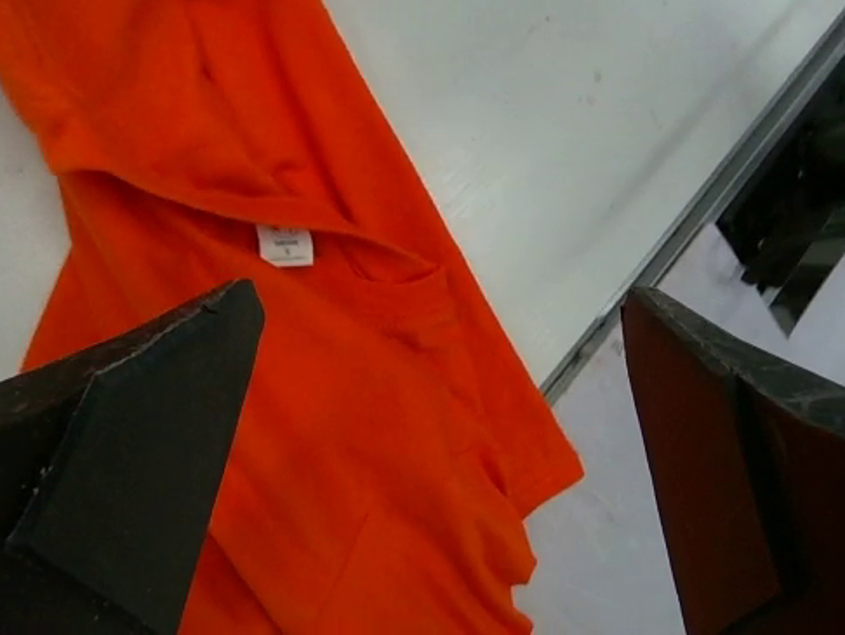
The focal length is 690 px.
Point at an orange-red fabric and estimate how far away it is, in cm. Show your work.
Position in the image: (159, 39)
Opposite edges: (43, 315), (386, 123)
Apparent size = √((386 - 43)² + (315 - 123)²) = 393 px
Actual size ≈ 17.6 cm
Depth = focal length · actual size / apparent size = 690 · 17.6 / 393 = 30.9 cm
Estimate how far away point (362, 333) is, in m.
0.341
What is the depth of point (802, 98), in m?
0.489
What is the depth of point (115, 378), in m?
0.092
